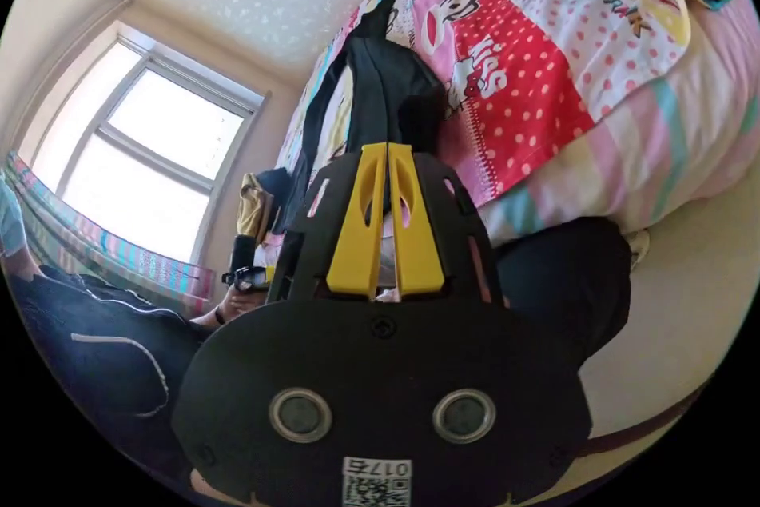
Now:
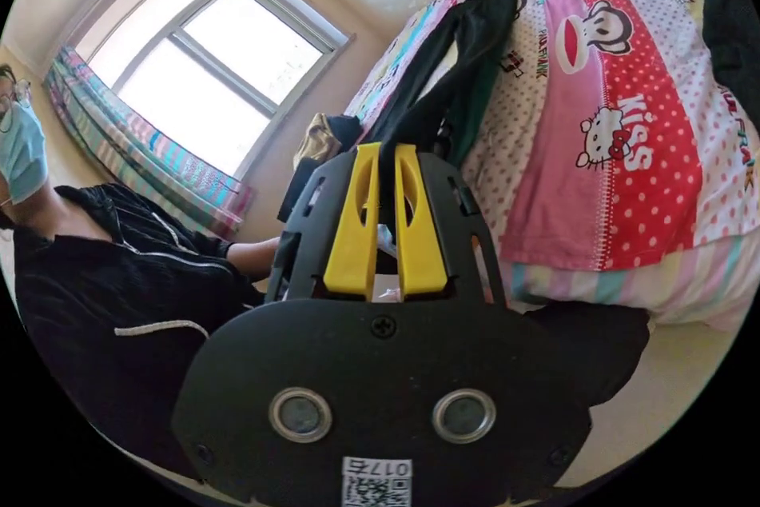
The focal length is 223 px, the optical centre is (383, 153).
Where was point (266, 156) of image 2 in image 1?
[214, 233]
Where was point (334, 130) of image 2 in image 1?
[264, 185]
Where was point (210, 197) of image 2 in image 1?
[173, 285]
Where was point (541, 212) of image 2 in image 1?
hidden
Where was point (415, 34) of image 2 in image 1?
[321, 74]
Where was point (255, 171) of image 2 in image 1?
[208, 252]
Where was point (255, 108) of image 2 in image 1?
[192, 188]
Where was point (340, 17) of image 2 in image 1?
[252, 79]
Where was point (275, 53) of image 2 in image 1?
[198, 128]
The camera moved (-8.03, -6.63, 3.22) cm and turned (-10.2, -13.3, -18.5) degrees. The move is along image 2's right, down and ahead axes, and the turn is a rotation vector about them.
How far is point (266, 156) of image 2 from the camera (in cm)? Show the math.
Match in image 1: (214, 233)
Lens distortion: too large to triangulate
Depth by eye ≈ 154.4 cm
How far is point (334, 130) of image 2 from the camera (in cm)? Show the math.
Match in image 1: (264, 185)
Lens distortion: too large to triangulate
Depth by eye ≈ 91.6 cm
